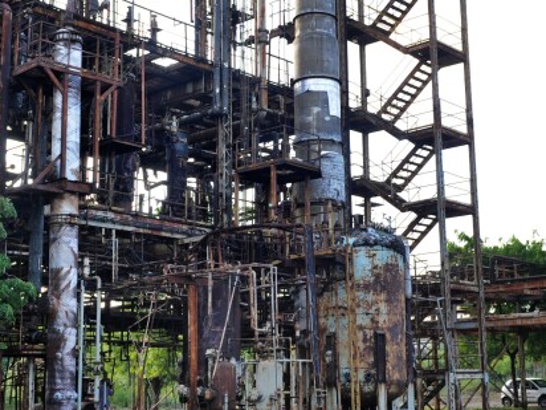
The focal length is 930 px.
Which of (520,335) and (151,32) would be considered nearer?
(151,32)

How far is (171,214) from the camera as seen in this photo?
30.9 meters

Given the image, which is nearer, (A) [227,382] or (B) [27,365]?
(A) [227,382]

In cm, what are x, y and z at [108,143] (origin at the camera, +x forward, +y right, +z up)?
(2759, -482, 178)

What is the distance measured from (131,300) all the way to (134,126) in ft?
18.5

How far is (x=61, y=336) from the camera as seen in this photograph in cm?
2396

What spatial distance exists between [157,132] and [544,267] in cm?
2033

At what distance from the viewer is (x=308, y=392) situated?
78.9 ft

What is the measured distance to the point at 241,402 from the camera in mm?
22155

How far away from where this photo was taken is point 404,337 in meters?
26.8

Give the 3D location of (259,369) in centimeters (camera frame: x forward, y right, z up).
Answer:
(2195, -33, -390)

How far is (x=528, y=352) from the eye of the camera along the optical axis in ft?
157

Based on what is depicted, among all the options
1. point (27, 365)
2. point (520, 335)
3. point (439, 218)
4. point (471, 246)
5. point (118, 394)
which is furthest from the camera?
point (118, 394)

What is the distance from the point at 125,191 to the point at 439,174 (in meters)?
11.0

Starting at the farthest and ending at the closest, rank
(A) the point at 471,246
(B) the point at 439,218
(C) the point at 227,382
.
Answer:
(A) the point at 471,246, (B) the point at 439,218, (C) the point at 227,382

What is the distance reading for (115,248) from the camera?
87.3ft

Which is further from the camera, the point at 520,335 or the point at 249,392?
the point at 520,335

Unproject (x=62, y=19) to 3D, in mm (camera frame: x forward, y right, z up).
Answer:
(26841, -5938, 5250)

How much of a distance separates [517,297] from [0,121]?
75.6 ft

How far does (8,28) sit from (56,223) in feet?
21.1

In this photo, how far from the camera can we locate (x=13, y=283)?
2075 cm

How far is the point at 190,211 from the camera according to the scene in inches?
1262

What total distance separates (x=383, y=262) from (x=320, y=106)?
7215 mm
